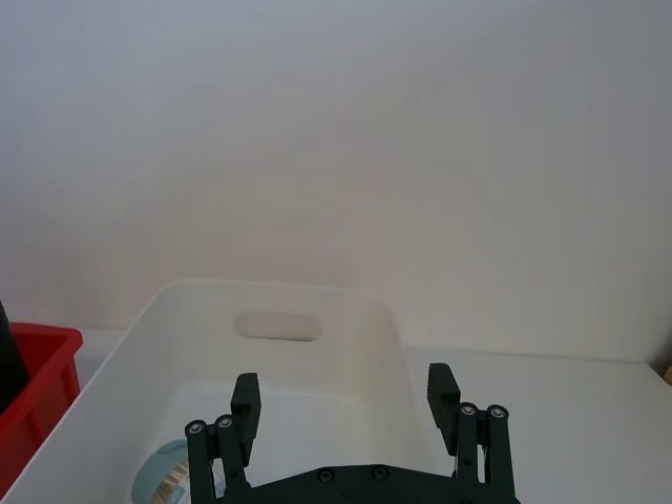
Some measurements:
> Is the jar at (158, 479) nearer to the camera than the white box at (347, 316), or the other way round?
jar
> Is the spot at pixel (587, 424) nearer to the camera than the spot at pixel (149, 402), or the other way round?
spot at pixel (149, 402)
> Is the spot at pixel (459, 48) nearer to the camera than the spot at pixel (606, 395), or the other way round?
spot at pixel (459, 48)
> Is the spot at pixel (362, 48) nearer to the camera than the spot at pixel (258, 207), or the other way round?
spot at pixel (362, 48)
> Looking at this photo, what's the depth of the spot at pixel (83, 18) (centimetres)? No need to be exact. Leave out the unit.
33
> How far is the jar at (158, 479) located from the white box at (347, 316) (centimetres)? No need to be exact. Leave out the unit.
18
